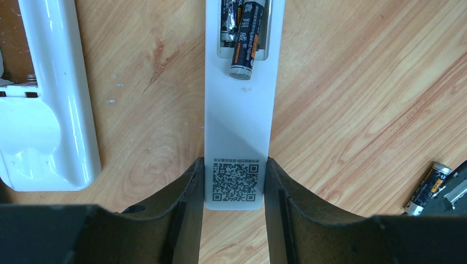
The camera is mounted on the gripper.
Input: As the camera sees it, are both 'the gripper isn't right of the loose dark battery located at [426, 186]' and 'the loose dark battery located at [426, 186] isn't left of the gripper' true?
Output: yes
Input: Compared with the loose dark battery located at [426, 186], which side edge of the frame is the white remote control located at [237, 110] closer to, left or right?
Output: left
